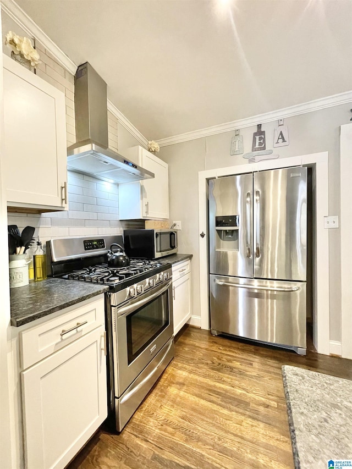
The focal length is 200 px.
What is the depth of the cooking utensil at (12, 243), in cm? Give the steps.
Opposite edges: (10, 234), (11, 254)
Actual span ≈ 13.3 cm
Span in pixels = √((11 − 10)² + (254 − 234)²) = 20 px
Distance = focal length × actual span / span in pixels = 200 × 13.3 / 20 = 133.0 cm
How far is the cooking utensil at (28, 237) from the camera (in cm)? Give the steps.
Opposite edges: (29, 226), (24, 251)
Actual span ≈ 16.7 cm
Span in pixels = √((29 − 24)² + (251 − 226)²) = 25 px
Distance = focal length × actual span / span in pixels = 200 × 16.7 / 25 = 133.6 cm
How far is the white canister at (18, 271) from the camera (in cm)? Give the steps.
Opposite edges: (18, 254), (20, 287)
Actual span ≈ 20.5 cm
Span in pixels = √((20 − 18)² + (287 − 254)²) = 33 px
Distance = focal length × actual span / span in pixels = 200 × 20.5 / 33 = 124.2 cm
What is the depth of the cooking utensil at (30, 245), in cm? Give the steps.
Opposite edges: (35, 239), (24, 252)
Actual span ≈ 11.2 cm
Span in pixels = √((35 − 24)² + (252 − 239)²) = 17 px
Distance = focal length × actual span / span in pixels = 200 × 11.2 / 17 = 131.8 cm
